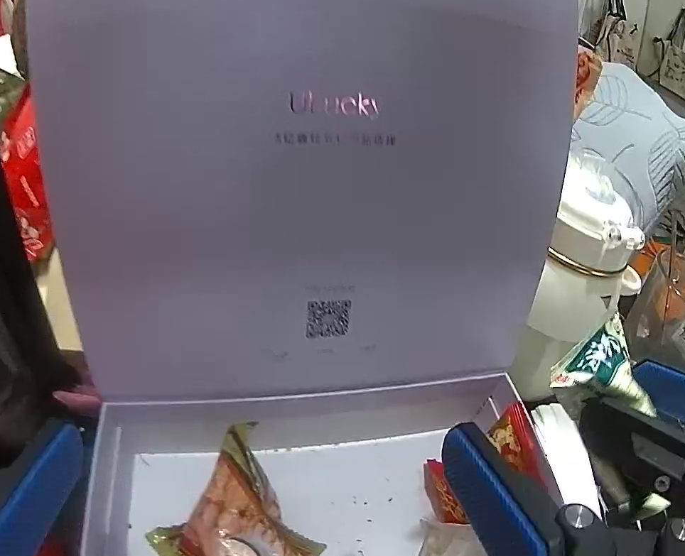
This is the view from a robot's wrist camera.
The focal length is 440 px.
1. From this vantage point, how far off is the spot at column 358, row 385 (mm)? A rough figure will do. Use a full sentence.
The photo places the spot at column 358, row 385 at a depth of 213 millimetres.
2. Estimate depth: the spot at column 28, row 174. Measure in mm. A rough figure will do. Use a full sentence.
The spot at column 28, row 174 is at a depth of 230 millimetres.
3. Given the spot at column 597, row 118 and the spot at column 540, row 52, return the one closer to the camera. Use a full sentence.
Measured from the camera, the closer of the spot at column 597, row 118 and the spot at column 540, row 52 is the spot at column 540, row 52.
4. Along the viewing direction, how far away is the spot at column 244, row 301 (mm)? A rough figure will do. Use a full sentence.
The z-distance from the camera to the spot at column 244, row 301 is 175 millimetres.
5. Please compute the straight-line distance between the spot at column 174, row 536 and the spot at column 244, row 301. Measure in mm. A rough figure will do. Use a full sentence.
The distance separating the spot at column 174, row 536 and the spot at column 244, row 301 is roughly 128 millimetres.
6. How far is the spot at column 341, row 248 from me, looking through this camera (mm)? A rough figure will do. Use a full sentence.
The depth of the spot at column 341, row 248 is 173 millimetres.
7. Has the spot at column 174, row 536 got more than 400 millimetres of space between it and the camera?
No
